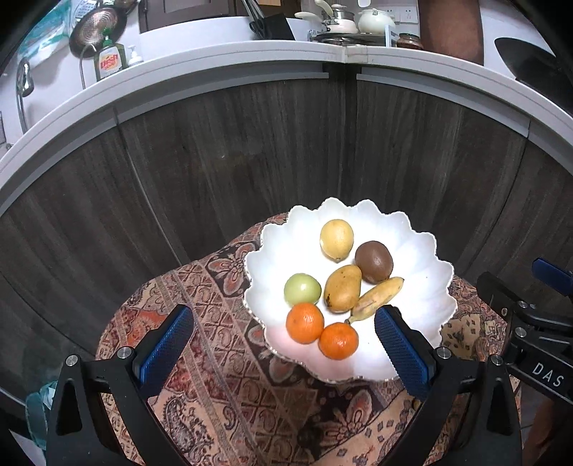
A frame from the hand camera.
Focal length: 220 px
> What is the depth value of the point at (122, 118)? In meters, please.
Relative to the camera, the point at (122, 118) sits at a depth of 0.214 metres.
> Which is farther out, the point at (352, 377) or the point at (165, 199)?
Between the point at (165, 199) and the point at (352, 377), the one that lies farther from the camera is the point at (165, 199).
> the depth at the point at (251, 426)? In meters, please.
From where the picture was taken, the point at (251, 426) is about 0.186 metres away.
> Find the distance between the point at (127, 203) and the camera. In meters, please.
The picture puts the point at (127, 203) at a depth of 0.292 metres.
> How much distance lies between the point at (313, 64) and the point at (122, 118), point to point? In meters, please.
The point at (313, 64) and the point at (122, 118) are 0.351 metres apart.
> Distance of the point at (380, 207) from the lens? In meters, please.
The point at (380, 207) is at a depth of 0.476 metres.
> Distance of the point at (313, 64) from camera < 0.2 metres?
nope
